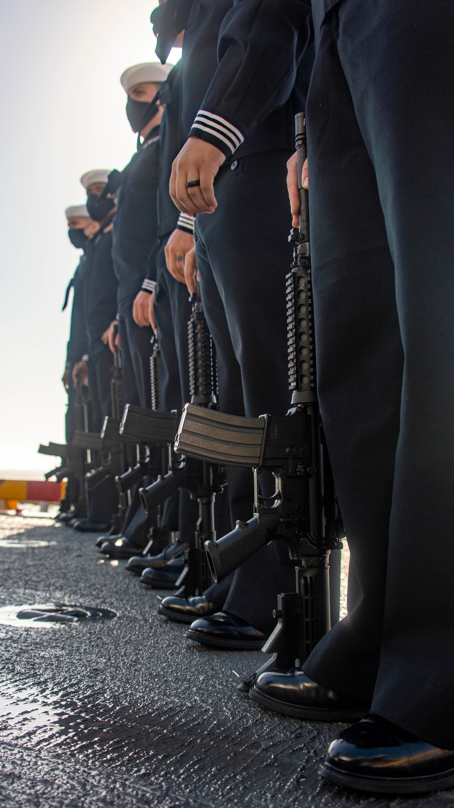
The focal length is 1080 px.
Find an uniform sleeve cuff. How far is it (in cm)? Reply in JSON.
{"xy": [216, 132], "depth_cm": 217.1}
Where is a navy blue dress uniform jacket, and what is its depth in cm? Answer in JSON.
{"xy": [136, 221], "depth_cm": 384.6}
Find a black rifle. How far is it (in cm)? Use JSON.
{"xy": [288, 465], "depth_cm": 197.6}
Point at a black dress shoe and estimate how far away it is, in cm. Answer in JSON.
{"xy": [303, 697], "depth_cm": 182.7}
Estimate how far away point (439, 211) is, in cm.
173.3
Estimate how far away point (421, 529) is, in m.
1.695
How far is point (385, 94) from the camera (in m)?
1.775
